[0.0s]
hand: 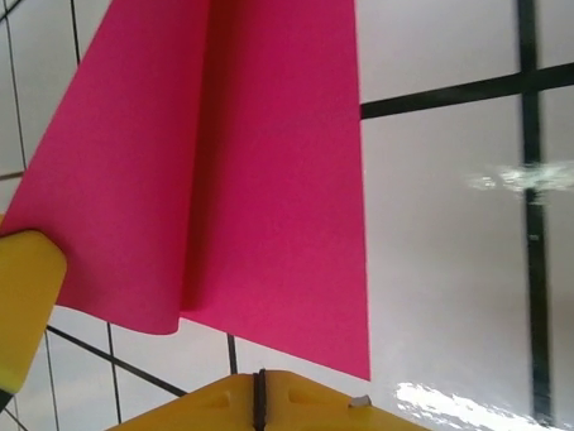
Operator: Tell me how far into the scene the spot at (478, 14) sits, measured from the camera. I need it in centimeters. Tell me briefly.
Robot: 10.3 centimetres from the camera.
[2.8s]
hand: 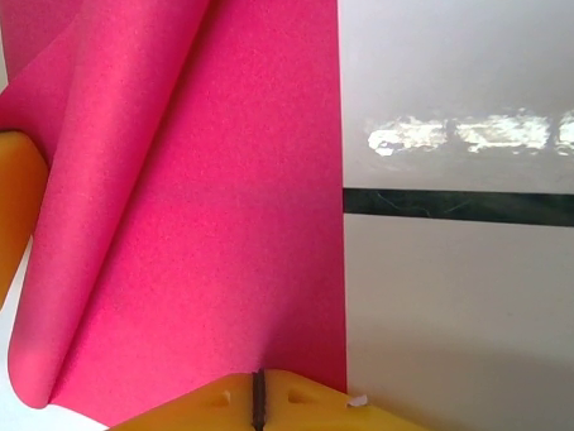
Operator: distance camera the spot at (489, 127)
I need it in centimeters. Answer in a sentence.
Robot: That's 6.5 centimetres.
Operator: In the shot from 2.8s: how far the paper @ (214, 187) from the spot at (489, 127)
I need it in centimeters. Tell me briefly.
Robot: Somewhere around 4.8 centimetres.
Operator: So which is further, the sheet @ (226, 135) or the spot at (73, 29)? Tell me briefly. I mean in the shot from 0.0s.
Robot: the spot at (73, 29)
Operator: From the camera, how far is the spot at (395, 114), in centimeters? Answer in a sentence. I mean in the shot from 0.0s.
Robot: That's 11.9 centimetres.
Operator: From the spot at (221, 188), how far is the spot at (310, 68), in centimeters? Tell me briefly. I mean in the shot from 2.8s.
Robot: About 2.7 centimetres, straight-line.
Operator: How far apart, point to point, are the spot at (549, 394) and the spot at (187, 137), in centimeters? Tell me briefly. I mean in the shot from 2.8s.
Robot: Around 7.0 centimetres.
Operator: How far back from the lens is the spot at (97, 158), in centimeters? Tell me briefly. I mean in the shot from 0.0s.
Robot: Close to 12.9 centimetres.
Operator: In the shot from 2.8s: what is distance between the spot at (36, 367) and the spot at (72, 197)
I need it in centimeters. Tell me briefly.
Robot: About 5.7 centimetres, straight-line.
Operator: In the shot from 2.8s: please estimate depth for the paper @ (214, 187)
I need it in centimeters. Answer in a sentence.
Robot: The depth is 9.2 centimetres.
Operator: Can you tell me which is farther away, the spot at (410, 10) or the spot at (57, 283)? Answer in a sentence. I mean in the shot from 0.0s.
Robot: The spot at (57, 283) is the more distant one.
